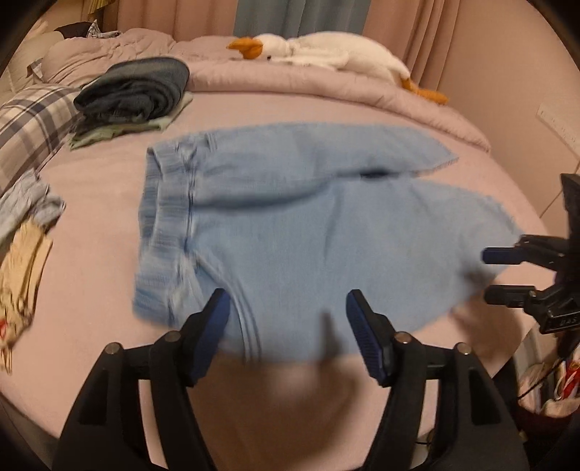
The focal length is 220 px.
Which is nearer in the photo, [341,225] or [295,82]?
[341,225]

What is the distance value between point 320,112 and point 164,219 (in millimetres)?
374

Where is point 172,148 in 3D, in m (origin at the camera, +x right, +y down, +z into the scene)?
(-0.141, -0.100, 0.224)

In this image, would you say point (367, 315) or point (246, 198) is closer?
point (367, 315)

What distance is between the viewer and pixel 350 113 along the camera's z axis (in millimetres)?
433

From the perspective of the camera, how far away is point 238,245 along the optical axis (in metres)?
0.165

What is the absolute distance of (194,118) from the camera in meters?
0.312

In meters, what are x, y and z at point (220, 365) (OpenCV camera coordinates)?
(-0.042, 0.078, 0.111)

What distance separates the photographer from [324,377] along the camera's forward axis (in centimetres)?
11.4

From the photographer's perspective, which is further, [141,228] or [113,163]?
[113,163]

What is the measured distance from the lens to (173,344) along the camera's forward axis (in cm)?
6.5

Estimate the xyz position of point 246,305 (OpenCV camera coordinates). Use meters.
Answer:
(-0.029, 0.046, 0.137)

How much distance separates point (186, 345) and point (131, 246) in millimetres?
125

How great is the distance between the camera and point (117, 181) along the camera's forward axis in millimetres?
193

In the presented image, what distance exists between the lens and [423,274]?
17.7 cm

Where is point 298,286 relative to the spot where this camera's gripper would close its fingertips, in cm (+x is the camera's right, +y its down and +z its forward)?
(0.5, 0.2, 2.2)

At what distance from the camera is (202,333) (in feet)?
0.247

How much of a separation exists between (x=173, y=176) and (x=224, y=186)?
55 millimetres

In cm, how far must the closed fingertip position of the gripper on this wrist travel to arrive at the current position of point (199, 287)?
6.3

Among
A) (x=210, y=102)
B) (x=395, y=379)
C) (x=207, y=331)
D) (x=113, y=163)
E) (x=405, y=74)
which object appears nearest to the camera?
(x=395, y=379)

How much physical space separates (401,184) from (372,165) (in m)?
0.047

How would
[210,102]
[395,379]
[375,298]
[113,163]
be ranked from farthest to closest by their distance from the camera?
[210,102]
[113,163]
[375,298]
[395,379]

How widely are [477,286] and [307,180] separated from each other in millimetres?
228

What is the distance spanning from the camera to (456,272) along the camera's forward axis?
18.6cm

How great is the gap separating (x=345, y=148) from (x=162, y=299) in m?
0.292

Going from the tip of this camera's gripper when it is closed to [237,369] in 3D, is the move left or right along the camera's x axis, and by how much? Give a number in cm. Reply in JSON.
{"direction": "left", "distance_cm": 3.1}

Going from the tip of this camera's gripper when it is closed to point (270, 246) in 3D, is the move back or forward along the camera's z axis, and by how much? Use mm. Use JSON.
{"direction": "forward", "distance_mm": 40}
